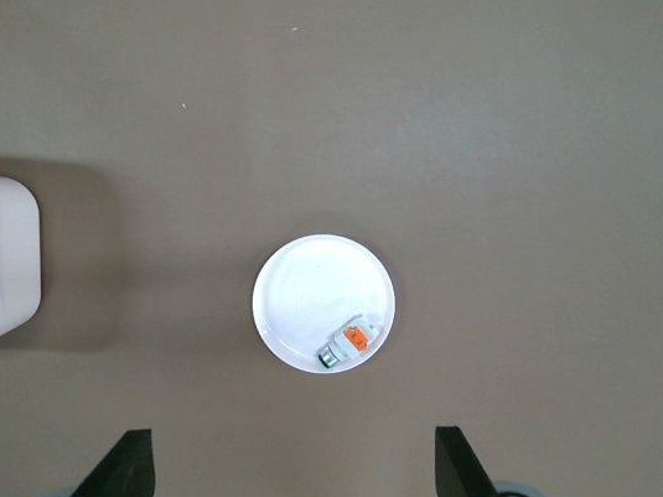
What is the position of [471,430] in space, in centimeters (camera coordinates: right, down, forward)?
(19.3, 25.2, 65.5)

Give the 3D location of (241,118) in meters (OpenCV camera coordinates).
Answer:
(-0.115, -0.165, 0.611)

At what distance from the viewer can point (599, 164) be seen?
24.02 inches

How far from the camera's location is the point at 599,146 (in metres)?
0.608

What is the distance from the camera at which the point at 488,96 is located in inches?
23.72

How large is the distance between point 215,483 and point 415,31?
66.5 centimetres

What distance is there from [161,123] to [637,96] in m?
0.598

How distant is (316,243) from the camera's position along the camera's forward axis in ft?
2.039

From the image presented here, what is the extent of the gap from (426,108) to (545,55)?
0.518 ft

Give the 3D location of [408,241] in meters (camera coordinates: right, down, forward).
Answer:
(0.100, -0.009, 0.626)

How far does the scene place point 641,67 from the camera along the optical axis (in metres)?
0.595

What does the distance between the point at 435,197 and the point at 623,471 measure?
468 mm

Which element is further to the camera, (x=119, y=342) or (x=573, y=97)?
(x=119, y=342)

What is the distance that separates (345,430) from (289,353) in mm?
137

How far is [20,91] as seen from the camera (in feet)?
2.005

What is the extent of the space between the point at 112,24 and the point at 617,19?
622mm

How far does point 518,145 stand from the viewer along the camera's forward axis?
23.98 inches

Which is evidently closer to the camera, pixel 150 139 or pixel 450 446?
pixel 450 446

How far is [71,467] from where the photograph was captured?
0.672 metres

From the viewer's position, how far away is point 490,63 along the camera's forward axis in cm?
59.8
